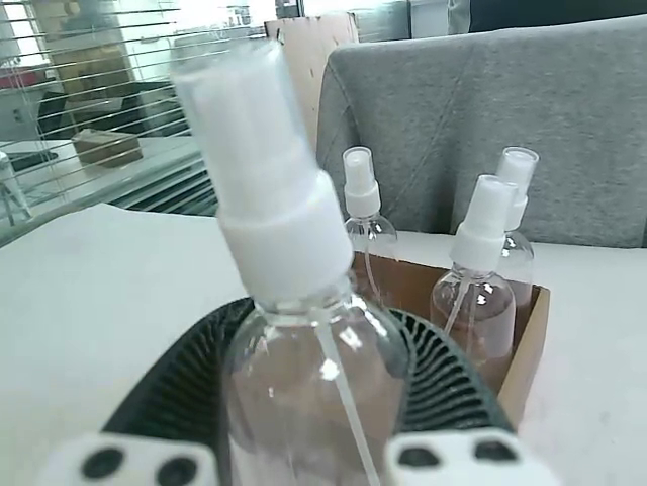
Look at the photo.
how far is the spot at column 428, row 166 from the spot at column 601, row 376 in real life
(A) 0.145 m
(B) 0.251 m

B

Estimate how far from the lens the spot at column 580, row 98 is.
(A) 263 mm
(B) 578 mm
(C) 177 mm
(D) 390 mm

D

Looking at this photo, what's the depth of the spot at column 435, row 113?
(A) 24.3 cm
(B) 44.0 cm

B

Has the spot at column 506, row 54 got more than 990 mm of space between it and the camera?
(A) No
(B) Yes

A

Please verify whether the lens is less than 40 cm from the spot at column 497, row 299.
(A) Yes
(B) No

A

